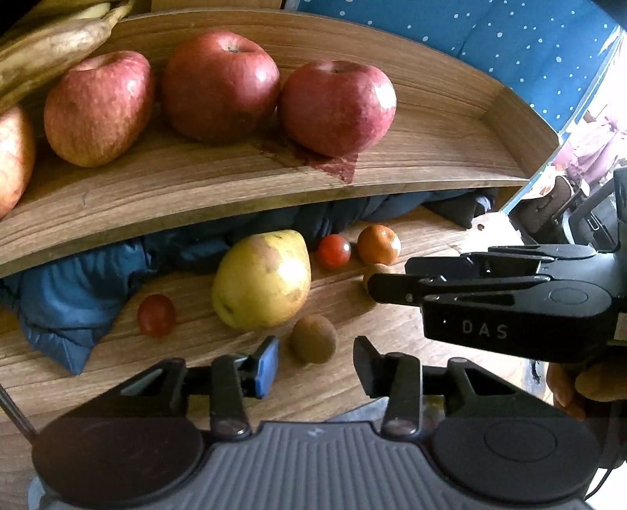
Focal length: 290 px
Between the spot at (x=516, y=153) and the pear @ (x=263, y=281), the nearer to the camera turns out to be the pear @ (x=263, y=281).
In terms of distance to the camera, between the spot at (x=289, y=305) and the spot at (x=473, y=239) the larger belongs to the spot at (x=473, y=239).
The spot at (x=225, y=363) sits 0.10 m from the camera.
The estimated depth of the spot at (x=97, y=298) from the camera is 0.13 m.
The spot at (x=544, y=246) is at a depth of 0.16 m.
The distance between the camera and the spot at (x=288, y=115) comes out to 0.14 m.
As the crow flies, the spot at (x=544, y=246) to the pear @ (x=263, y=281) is 0.19 m.
